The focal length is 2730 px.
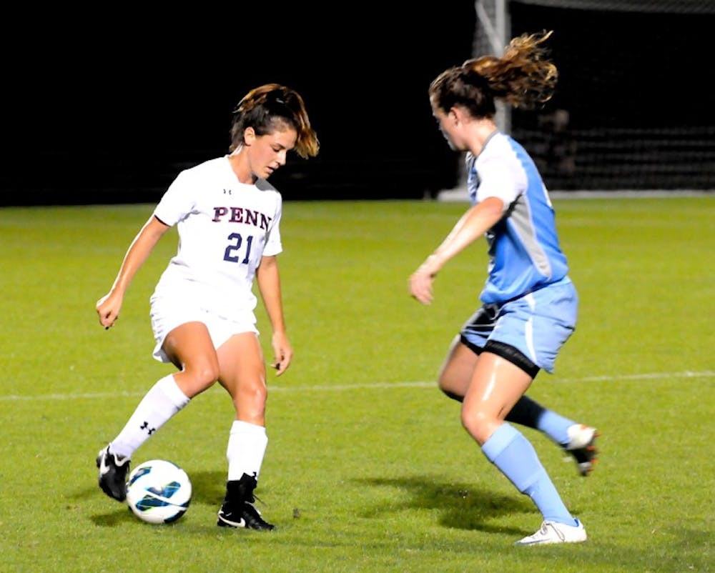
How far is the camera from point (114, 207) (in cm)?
5134

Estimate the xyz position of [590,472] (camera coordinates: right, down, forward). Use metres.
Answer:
(1.09, 0.87, 12.80)

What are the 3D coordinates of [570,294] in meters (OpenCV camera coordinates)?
(0.81, 0.03, 10.37)

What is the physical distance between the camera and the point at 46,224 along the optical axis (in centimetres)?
4328

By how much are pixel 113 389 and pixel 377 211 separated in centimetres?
3237

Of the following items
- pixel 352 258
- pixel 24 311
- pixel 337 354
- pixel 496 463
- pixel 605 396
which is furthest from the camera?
pixel 352 258

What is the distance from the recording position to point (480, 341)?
10.8 meters

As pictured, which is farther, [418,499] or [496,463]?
[418,499]

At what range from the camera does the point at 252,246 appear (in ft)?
36.2

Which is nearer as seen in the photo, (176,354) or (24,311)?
(176,354)

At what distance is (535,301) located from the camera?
10.2 m

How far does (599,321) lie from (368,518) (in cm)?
1257

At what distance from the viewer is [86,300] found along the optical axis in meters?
25.9

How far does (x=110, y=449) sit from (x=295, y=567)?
65.6 inches

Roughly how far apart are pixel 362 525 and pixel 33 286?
17.2 metres

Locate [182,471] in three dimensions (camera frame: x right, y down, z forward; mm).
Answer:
(-687, 729, 10727)

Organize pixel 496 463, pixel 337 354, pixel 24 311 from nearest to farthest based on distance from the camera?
pixel 496 463 → pixel 337 354 → pixel 24 311

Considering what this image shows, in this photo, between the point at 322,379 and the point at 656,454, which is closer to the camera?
the point at 656,454

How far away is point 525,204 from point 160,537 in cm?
184

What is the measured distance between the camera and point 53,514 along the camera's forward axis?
11094mm

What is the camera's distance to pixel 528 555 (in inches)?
374

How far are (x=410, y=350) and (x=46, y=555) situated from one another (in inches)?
434

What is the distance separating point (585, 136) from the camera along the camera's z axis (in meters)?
60.7
